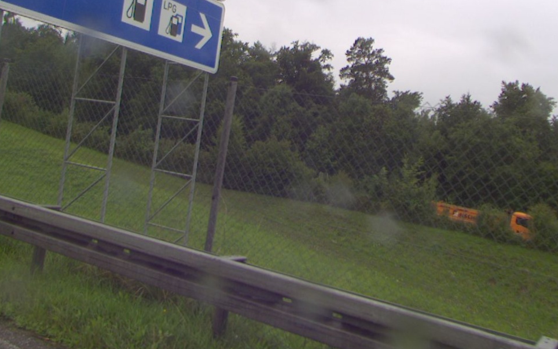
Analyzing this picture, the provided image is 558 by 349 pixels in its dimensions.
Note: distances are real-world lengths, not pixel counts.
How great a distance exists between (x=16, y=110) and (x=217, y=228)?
48809 mm

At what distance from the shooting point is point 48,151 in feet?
181

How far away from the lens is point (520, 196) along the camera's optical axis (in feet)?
184

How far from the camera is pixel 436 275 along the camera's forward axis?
36170 mm

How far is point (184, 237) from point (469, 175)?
32842 millimetres

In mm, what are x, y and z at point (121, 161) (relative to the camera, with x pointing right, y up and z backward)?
(-15926, 1326, -57691)

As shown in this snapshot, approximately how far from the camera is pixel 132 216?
39.2 meters

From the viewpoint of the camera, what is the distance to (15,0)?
6895mm

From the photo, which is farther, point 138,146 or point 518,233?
point 138,146

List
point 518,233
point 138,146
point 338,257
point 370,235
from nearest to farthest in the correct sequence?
point 338,257 < point 370,235 < point 518,233 < point 138,146

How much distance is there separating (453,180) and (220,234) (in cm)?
3129

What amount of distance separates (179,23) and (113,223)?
2990 centimetres

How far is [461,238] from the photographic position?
39535mm

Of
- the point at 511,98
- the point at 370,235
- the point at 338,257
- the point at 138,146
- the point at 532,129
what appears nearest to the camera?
the point at 338,257

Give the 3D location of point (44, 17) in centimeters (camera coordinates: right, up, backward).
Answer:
(-302, 196, -725)

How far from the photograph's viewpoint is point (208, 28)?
10.1 m

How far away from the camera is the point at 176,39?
30.9 ft

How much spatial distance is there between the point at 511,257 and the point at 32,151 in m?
43.6

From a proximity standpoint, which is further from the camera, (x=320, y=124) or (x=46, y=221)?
(x=320, y=124)

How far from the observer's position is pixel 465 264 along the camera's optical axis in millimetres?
37108

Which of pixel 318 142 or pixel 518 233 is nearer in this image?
pixel 518 233

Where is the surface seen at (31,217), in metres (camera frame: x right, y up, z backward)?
(-16.74, -2.75, -38.77)

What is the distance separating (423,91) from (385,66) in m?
6.76
